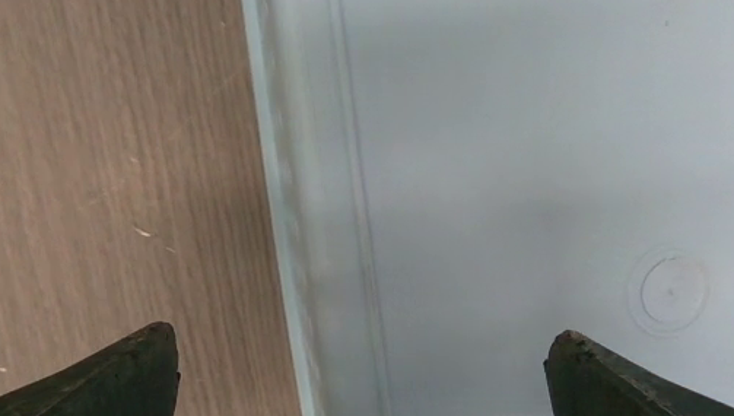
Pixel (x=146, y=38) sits 22.4 cm from the camera.
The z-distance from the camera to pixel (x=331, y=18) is 15.1 cm.
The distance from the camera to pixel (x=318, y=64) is 15.2 cm.
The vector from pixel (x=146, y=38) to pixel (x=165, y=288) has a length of 8.8 cm.
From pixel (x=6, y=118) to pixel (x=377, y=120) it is 14.2 cm.
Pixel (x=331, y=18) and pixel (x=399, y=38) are 1.6 cm apart.
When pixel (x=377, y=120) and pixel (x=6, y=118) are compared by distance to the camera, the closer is pixel (x=377, y=120).
